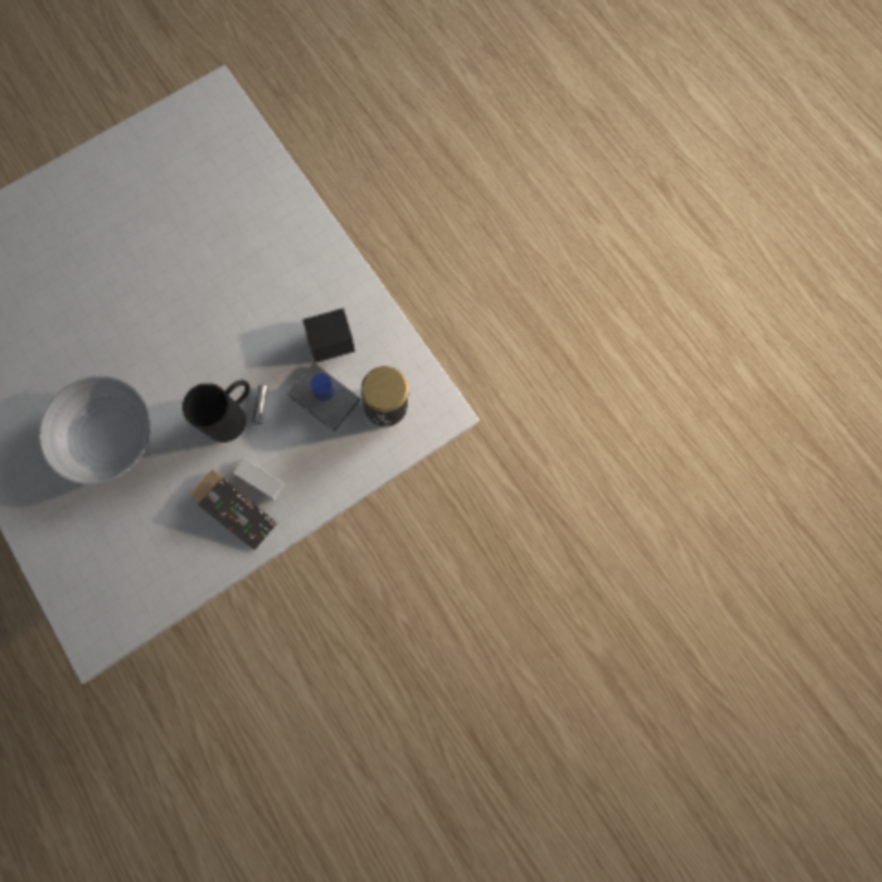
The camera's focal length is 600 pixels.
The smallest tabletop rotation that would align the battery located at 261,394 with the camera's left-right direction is 85°.
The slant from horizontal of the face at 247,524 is 18°.
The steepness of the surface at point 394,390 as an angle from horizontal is 1°.
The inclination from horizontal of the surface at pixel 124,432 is 2°.
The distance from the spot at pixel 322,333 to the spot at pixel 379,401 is 16.9 cm.
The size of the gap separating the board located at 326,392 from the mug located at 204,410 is 6.1 cm.
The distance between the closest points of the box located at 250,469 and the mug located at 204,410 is 4.0 cm.
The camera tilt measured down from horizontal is 77°.
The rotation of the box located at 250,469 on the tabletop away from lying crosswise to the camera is 31°.
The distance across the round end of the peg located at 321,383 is 3.5 cm.
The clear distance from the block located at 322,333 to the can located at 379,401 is 7.5 cm.
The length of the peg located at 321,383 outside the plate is 4.1 cm.
